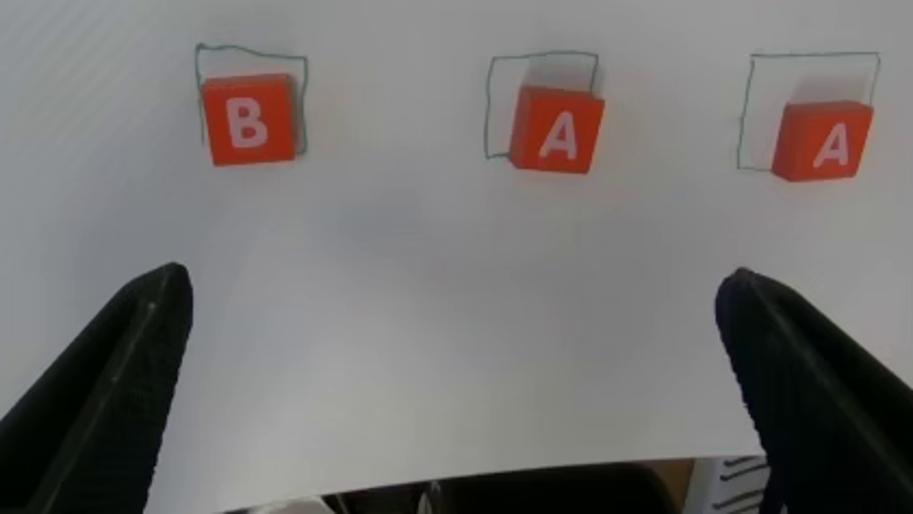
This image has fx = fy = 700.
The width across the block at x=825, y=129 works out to 3 centimetres.
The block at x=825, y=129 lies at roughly 28 centimetres from the camera.
